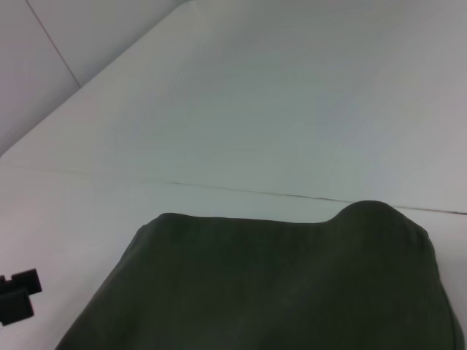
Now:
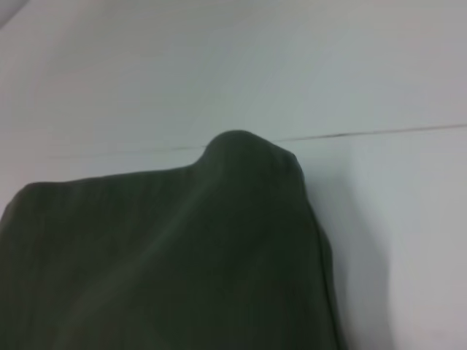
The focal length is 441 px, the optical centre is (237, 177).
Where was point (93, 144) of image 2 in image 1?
[210, 177]
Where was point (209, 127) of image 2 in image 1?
[326, 181]
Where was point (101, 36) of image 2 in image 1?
[221, 72]
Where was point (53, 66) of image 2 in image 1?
[175, 94]
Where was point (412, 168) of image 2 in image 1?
out of view
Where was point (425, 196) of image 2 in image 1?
out of view
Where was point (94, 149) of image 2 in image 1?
[210, 182]
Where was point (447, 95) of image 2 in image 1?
out of view
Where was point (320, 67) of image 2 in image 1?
[448, 138]
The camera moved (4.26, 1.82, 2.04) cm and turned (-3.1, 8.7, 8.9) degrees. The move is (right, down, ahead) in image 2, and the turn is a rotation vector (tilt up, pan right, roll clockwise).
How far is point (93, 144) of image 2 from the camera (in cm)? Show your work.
Same point in image 1: (210, 177)
Lens distortion: small
Corrected for the turn = (210, 177) rotated by (3.1, -8.7, -8.9) degrees = (140, 162)
Parallax in x = 140 - 93 = 47 px
Pixels from centre = 140 - 237 = -97 px
Depth = (focal length · move right - pixels from centre · move ahead) / parallax = (441 · 4.26 - (-97) · 2.04) / 47 = (1878.66 - (-197.88)) / 47 = 2076.54 / 47 = 44.2 cm
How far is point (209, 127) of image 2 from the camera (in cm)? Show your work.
Same point in image 1: (326, 181)
Lens distortion: small
Corrected for the turn = (326, 181) rotated by (3.1, -8.7, -8.9) degrees = (256, 149)
Parallax in x = 256 - 209 = 47 px
Pixels from centre = 256 - 237 = 19 px
Depth = (focal length · move right - pixels from centre · move ahead) / parallax = (441 · 4.26 - 19 · 2.04) / 47 = (1878.66 - 38.76) / 47 = 1839.9 / 47 = 39.1 cm
